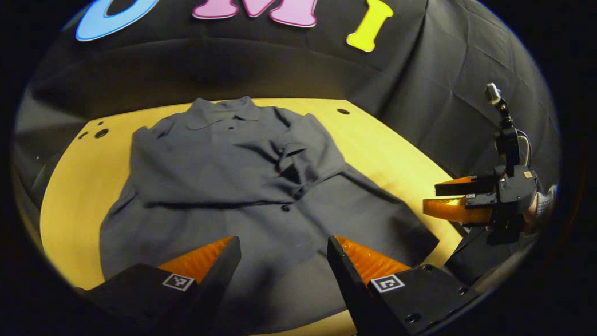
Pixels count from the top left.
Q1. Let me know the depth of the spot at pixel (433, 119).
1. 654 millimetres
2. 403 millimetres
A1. 1

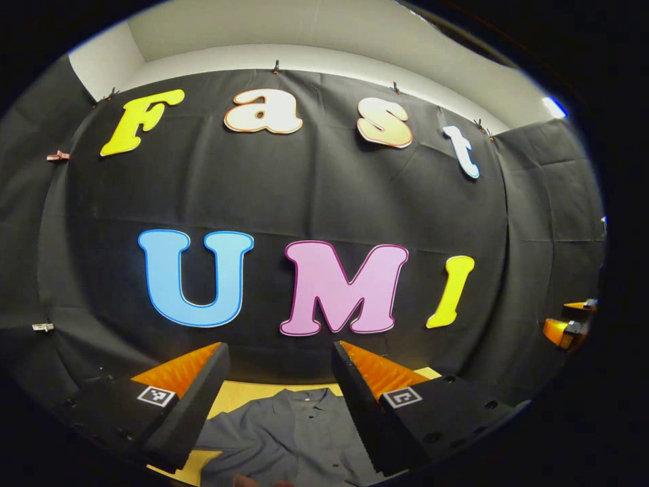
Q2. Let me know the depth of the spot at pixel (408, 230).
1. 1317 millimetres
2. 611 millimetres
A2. 2

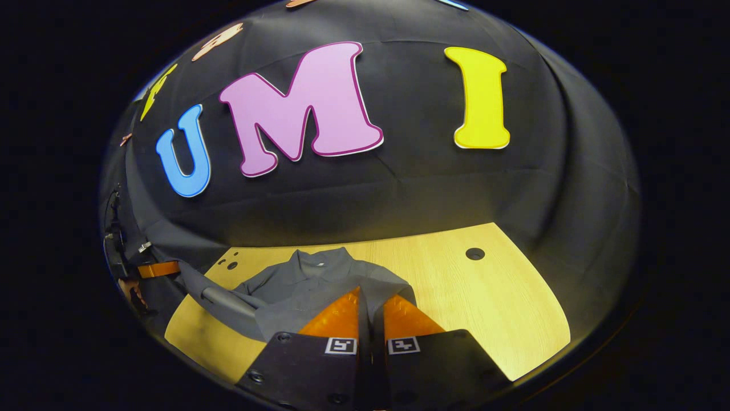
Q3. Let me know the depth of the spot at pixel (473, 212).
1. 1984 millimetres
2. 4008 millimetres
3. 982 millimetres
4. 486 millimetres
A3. 4

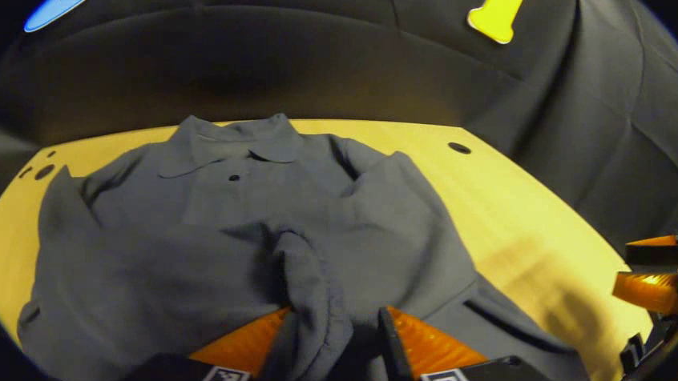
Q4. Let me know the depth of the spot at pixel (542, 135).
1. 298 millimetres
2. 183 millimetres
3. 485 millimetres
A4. 3

